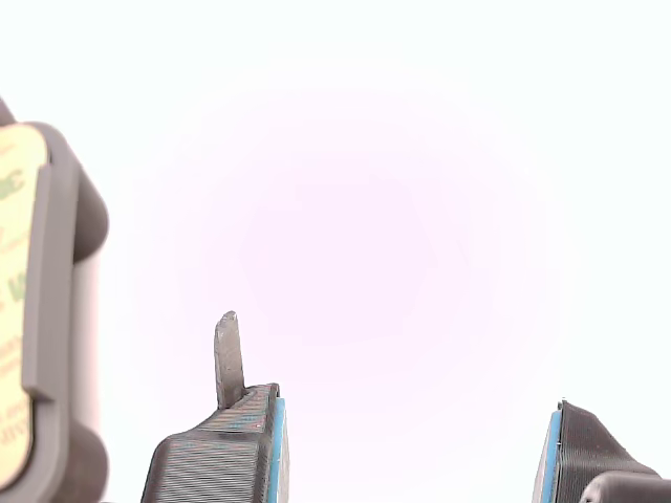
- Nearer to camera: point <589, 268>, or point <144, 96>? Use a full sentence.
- In this photo, of point <589, 268> and point <144, 96>, the one closer to the camera is point <589, 268>.
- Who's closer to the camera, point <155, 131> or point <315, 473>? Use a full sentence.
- Looking at point <155, 131> and point <315, 473>, the camera sits closer to point <315, 473>.
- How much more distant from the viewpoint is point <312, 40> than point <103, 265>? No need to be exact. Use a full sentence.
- Along the optical axis, point <312, 40> lies beyond point <103, 265> by 2 in.
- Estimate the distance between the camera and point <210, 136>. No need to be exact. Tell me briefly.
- Point <210, 136> is at a depth of 15 in.
